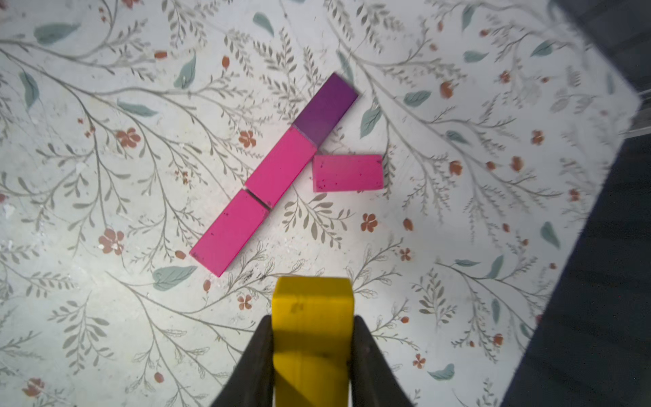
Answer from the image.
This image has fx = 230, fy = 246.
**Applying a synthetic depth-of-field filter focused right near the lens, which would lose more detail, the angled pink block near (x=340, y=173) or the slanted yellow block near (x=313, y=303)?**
the angled pink block

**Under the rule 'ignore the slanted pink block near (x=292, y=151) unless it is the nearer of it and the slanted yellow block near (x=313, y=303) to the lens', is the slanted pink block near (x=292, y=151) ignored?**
yes

